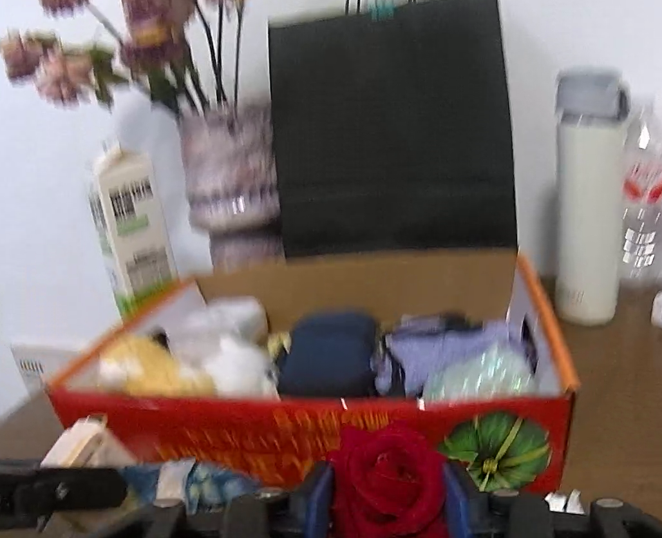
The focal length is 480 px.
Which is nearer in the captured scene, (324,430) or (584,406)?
(324,430)

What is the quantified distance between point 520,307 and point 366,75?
0.898 ft

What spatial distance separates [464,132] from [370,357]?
0.777ft

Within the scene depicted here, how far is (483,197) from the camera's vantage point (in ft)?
1.447

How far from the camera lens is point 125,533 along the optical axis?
7.4 centimetres

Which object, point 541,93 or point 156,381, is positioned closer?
point 156,381

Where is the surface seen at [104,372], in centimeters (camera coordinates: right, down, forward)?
(-15.0, 6.1, 28.4)

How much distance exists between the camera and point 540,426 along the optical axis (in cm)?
19.7

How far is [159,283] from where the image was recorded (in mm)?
550

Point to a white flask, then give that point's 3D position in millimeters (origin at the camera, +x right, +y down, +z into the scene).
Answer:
(590, 197), at (219, -70, 369)

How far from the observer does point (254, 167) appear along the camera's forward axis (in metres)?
0.539

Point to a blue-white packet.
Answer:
(200, 484)

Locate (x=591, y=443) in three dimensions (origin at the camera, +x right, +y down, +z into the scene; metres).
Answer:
(0.160, 0.103, 0.248)

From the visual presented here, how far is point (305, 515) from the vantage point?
8.9cm

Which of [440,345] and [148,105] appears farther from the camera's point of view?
[148,105]

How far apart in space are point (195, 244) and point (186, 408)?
0.522m

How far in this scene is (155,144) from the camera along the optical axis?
70.8cm

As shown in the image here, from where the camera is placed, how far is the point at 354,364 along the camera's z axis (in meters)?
0.323

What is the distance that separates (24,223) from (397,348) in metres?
0.925
